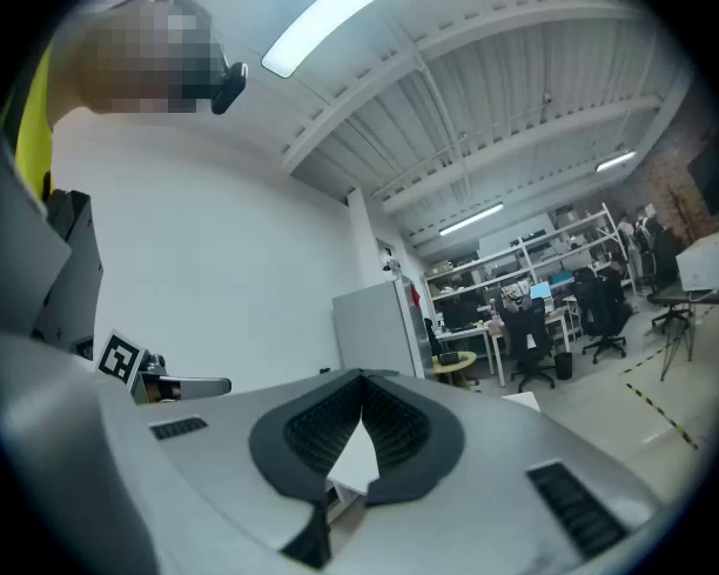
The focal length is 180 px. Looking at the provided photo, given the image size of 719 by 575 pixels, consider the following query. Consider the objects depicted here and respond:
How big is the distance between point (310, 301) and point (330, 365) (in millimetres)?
494

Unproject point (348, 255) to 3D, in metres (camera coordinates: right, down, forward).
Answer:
(-0.118, -0.333, 1.834)

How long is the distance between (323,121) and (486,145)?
197.6cm

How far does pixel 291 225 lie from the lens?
1.35m

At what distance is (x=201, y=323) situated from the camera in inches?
27.74

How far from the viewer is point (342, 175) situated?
73.70 inches

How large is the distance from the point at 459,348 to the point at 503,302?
150.2 cm

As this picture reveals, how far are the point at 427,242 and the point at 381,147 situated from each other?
9.284 ft

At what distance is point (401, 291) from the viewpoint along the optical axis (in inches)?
41.37

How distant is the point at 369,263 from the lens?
1.91 meters

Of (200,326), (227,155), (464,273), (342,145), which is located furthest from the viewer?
(464,273)

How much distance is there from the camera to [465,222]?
8.535ft

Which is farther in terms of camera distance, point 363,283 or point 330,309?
point 363,283

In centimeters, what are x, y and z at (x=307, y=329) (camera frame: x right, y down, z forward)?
(-36.3, 29.5, 119.1)

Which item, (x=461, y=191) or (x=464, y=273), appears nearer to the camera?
(x=461, y=191)

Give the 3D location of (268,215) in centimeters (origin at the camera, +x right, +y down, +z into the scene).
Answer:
(-68.9, -53.7, 119.4)

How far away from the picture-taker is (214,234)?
2.814 feet

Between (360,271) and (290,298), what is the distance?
3.040ft

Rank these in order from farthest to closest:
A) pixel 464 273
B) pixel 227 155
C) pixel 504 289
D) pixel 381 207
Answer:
pixel 464 273, pixel 381 207, pixel 504 289, pixel 227 155

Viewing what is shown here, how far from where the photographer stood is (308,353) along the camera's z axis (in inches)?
44.75

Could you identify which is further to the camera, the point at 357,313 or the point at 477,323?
the point at 477,323

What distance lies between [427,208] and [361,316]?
101.60 inches

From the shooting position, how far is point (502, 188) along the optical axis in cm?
239.4
